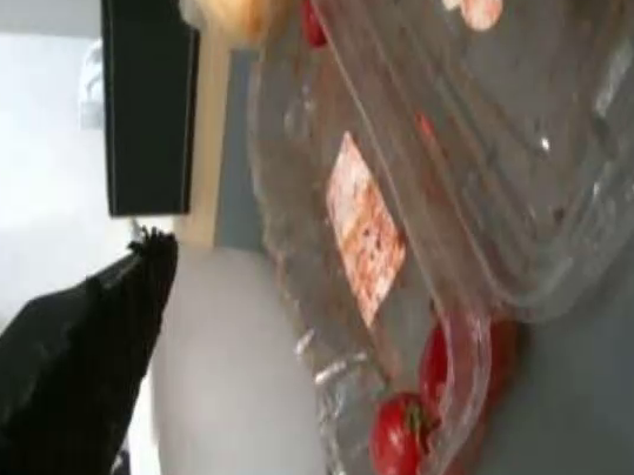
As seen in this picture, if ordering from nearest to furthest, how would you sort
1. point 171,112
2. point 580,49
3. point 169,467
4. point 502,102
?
1. point 580,49
2. point 502,102
3. point 169,467
4. point 171,112

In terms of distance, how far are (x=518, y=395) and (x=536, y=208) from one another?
45 mm

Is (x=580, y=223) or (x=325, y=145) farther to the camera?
(x=325, y=145)

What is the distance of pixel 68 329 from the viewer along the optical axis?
94 millimetres

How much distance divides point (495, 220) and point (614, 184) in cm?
4.4

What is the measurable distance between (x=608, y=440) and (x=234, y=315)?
0.684ft

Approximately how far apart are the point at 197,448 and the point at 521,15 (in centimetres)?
20.1

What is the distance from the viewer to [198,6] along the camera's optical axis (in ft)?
1.13

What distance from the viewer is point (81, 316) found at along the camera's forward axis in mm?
97

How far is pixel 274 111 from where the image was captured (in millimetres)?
333

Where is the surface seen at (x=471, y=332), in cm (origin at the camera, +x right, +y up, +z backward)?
(4.6, -2.1, -16.7)

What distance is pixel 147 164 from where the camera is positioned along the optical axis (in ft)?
2.27

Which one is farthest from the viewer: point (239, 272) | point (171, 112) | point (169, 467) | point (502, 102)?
point (171, 112)

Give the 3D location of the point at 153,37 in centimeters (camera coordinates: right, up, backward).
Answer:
(-17.1, 15.9, -62.4)

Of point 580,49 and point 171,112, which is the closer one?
point 580,49

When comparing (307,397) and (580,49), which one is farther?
(307,397)

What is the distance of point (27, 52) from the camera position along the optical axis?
70.6 centimetres

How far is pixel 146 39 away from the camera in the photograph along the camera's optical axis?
0.62 metres

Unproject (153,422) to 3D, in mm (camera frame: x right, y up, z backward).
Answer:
(-73, -63, -264)

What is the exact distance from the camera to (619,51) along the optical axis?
13.0 centimetres

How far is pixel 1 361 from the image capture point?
90 millimetres

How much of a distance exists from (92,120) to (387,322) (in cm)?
60.6
